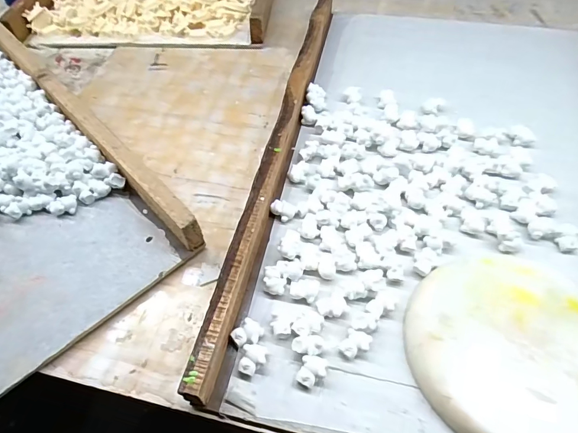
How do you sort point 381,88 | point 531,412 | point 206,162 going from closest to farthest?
point 531,412
point 206,162
point 381,88

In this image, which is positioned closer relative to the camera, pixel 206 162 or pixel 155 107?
pixel 206 162

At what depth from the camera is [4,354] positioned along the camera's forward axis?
320 millimetres

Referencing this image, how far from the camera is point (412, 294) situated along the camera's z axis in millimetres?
358

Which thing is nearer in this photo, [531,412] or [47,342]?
[531,412]

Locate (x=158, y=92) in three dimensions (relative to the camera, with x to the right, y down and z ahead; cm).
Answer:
(-17.9, -17.0, 54.9)

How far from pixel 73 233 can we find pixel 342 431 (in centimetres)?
31.4

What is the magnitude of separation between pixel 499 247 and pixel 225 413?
0.934 ft

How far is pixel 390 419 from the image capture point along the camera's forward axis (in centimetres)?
30.0

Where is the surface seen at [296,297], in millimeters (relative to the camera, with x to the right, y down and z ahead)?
(6, 71, 352)

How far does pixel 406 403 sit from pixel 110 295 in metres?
0.266

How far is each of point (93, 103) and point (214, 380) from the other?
0.413m

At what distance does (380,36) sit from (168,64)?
0.308 m

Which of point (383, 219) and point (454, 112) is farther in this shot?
point (454, 112)

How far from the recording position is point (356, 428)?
29.5 cm

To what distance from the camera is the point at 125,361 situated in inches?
12.91

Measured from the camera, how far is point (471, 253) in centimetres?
37.0

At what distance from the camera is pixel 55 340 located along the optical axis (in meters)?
0.327

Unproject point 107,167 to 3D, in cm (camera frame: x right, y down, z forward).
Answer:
(-19.3, -5.2, 42.0)

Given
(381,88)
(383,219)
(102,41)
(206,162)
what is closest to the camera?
(383,219)

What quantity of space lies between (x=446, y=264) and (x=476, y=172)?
122 millimetres

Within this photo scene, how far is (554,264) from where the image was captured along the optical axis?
14.61 inches

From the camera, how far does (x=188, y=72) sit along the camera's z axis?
574mm
